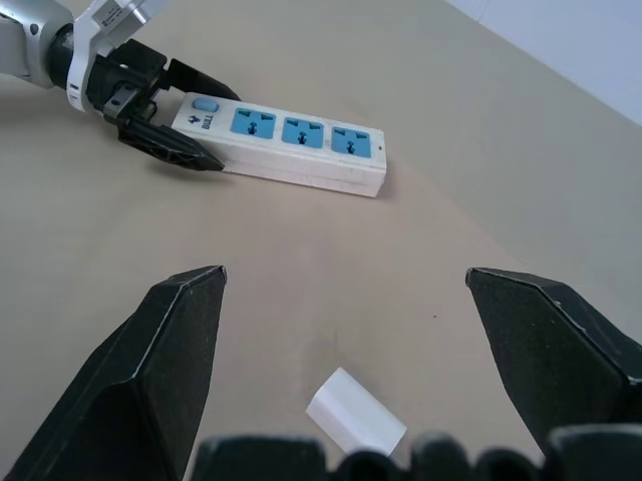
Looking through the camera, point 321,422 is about 22.6 cm away.
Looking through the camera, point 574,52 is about 50.6 cm away.
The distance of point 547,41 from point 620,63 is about 9.3 cm.
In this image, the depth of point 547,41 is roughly 52.4 cm.
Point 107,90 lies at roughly 28.6 cm from the camera.
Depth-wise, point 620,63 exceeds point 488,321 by 38.0 cm.
